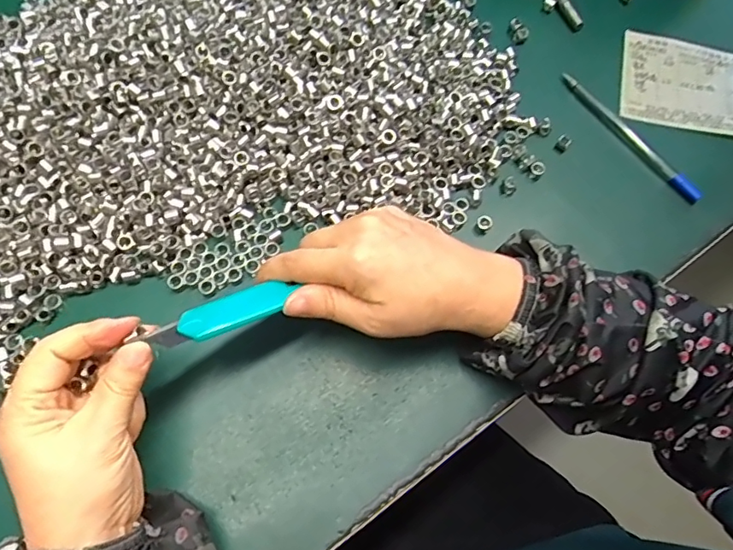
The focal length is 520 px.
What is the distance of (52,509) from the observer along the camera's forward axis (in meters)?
0.233

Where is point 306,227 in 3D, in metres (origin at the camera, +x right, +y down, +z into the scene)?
(-0.042, -0.033, 0.364)

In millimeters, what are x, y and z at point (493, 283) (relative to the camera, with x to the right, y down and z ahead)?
(72, 5, 295)

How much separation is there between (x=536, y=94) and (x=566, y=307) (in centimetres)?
25.7

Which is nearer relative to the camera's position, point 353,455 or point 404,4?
point 353,455

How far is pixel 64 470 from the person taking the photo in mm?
236

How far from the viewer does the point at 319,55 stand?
15.88 inches

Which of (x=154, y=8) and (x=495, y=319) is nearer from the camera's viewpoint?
(x=495, y=319)

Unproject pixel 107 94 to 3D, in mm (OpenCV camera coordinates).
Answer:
(-183, -128, 367)

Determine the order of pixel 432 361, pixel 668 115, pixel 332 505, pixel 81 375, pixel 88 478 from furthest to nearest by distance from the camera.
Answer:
1. pixel 668 115
2. pixel 432 361
3. pixel 332 505
4. pixel 81 375
5. pixel 88 478

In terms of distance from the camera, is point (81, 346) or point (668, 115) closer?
point (81, 346)

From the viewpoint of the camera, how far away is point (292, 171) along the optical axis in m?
0.371

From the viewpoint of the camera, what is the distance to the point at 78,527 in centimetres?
23.3

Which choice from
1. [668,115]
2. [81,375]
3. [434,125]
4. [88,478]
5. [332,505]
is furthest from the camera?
[668,115]

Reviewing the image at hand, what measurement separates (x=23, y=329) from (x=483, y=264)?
11.40 inches

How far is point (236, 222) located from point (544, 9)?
0.335m

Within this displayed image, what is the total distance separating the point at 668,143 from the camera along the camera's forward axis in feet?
1.324

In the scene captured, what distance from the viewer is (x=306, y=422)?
32.3cm

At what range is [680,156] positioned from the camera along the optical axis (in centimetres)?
39.5

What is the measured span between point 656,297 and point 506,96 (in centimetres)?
20.0

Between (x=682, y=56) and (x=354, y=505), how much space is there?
17.59 inches

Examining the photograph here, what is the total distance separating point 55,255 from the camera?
0.339 meters

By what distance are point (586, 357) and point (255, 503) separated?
20.8 centimetres
